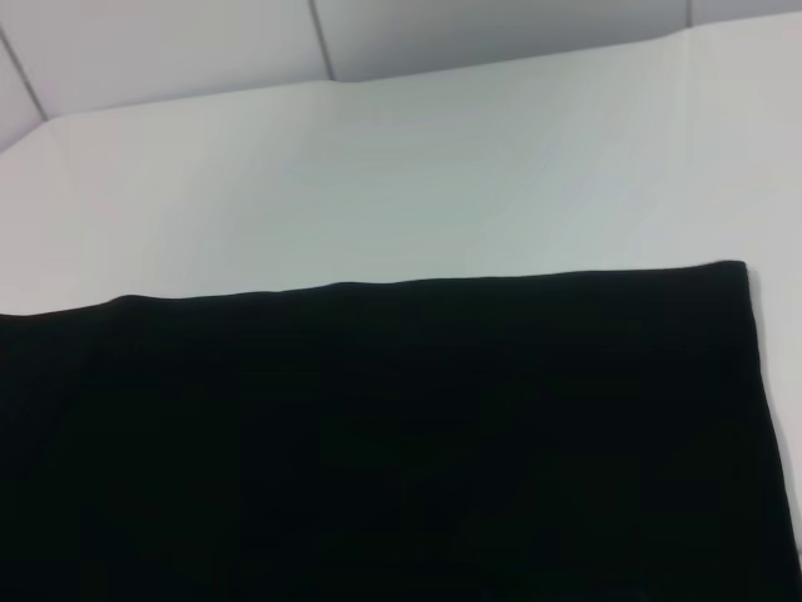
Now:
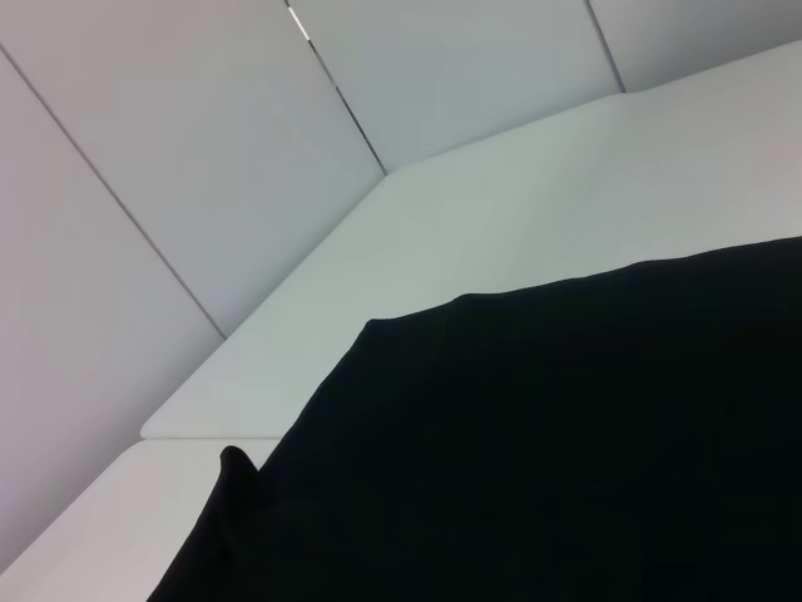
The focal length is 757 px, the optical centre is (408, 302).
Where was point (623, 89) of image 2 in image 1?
[332, 76]
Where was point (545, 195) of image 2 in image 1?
[239, 181]
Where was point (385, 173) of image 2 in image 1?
[44, 118]
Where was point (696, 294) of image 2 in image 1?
[397, 329]
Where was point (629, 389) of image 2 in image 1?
[317, 445]
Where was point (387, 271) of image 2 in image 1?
[27, 248]
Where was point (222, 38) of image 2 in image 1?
out of view
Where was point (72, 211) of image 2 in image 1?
out of view
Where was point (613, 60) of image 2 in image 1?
[325, 43]
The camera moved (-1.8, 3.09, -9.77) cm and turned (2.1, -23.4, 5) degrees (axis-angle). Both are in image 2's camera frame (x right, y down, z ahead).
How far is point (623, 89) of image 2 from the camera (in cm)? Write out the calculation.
Match in image 1: (332, 76)
Lens distortion: small
Without the rotation = (332, 76) rotated by (-2.1, 23.4, -5) degrees = (628, 92)
Shift in x = 628 - 623 = 5 px, too small to triangulate
Depth by eye ≈ 91.7 cm
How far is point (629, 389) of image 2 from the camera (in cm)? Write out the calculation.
Match in image 1: (317, 445)
Lens distortion: small
Without the rotation = (317, 445) rotated by (-2.1, 23.4, -5) degrees = (648, 474)
Shift in y = 474 - 389 = 85 px
Pixels from centre = 474 - 302 = 172 px
Depth = (focal length · move down - pixels from centre · move ahead) / shift = (757 · 3.09 - 172 · (-9.77)) / 85 = (2339.13 - (-1680.44)) / 85 = 4019.57 / 85 = 47.3 cm
